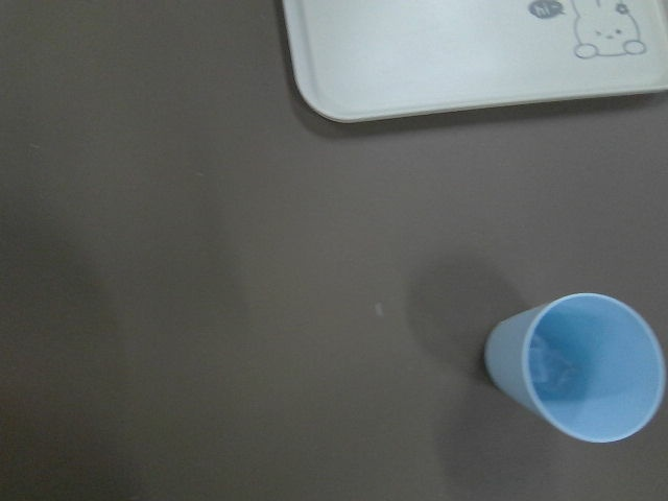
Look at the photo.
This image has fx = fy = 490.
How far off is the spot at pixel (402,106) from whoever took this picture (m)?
0.353 metres.
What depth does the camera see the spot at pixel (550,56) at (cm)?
37.0 centimetres.
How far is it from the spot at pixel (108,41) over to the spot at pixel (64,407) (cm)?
25.3 centimetres.
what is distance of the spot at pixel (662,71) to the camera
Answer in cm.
37.5 centimetres.
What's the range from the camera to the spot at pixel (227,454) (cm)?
31.0 centimetres.
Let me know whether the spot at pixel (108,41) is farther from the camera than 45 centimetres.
Nope.
